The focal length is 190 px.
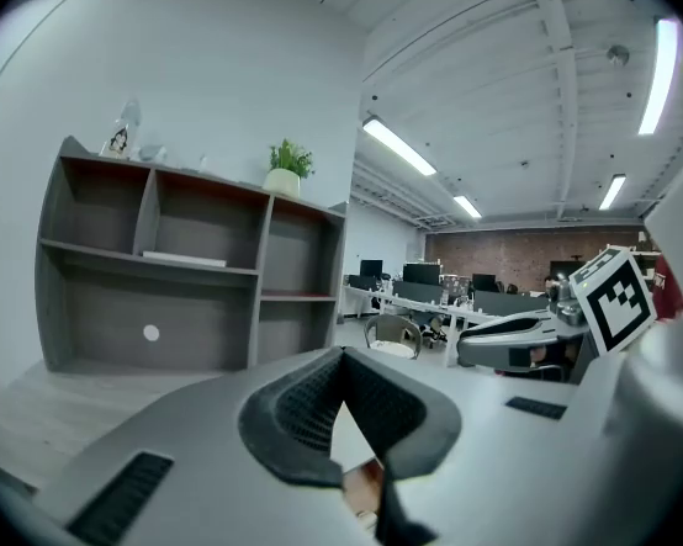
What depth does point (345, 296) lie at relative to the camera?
4128mm

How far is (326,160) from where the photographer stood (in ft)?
2.211

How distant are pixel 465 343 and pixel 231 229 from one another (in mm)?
606

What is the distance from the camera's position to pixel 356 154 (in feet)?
8.356

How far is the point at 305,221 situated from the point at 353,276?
3.233 meters

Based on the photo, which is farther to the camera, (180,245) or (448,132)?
(448,132)

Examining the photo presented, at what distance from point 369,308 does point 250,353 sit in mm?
4226

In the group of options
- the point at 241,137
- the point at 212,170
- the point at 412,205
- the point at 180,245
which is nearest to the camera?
the point at 212,170

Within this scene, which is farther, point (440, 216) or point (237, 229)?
point (440, 216)

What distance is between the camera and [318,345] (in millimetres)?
666

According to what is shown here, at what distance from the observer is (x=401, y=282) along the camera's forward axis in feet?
9.160

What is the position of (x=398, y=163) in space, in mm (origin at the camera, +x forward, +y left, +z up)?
(2641, -933, 1753)

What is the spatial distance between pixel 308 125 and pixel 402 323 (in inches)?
70.83

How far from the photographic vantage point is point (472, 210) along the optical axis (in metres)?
3.207

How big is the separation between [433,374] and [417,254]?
5.690 m

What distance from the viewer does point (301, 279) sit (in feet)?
2.168

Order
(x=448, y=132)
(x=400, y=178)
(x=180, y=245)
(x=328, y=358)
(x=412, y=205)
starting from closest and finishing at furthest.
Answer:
(x=328, y=358)
(x=180, y=245)
(x=448, y=132)
(x=400, y=178)
(x=412, y=205)

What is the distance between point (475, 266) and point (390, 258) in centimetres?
238.3

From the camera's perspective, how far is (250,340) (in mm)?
460

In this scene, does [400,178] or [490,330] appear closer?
[490,330]

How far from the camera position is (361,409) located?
0.087 metres

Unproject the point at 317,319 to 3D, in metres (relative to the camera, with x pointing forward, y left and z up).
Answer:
(0.682, 0.089, -0.175)

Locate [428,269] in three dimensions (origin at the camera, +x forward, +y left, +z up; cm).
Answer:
(248.0, -121.5, 4.2)
